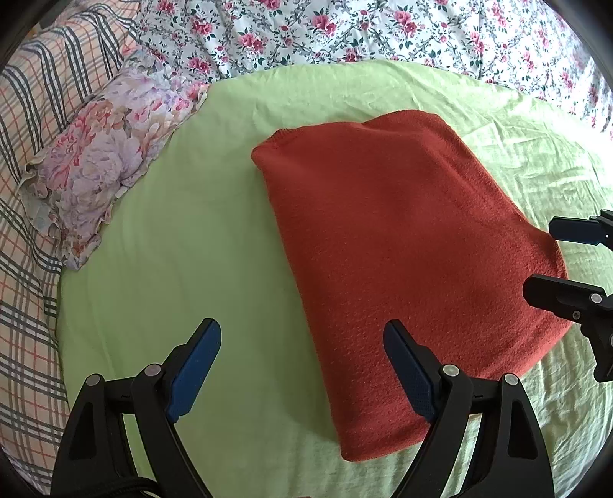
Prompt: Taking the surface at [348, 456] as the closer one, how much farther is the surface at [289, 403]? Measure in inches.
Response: Around 1.8 inches.

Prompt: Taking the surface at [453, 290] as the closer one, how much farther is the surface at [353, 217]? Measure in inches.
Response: Around 1.7 inches.

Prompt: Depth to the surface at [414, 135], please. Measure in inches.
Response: Around 8.2 inches.

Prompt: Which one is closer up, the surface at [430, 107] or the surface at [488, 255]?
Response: The surface at [488, 255].

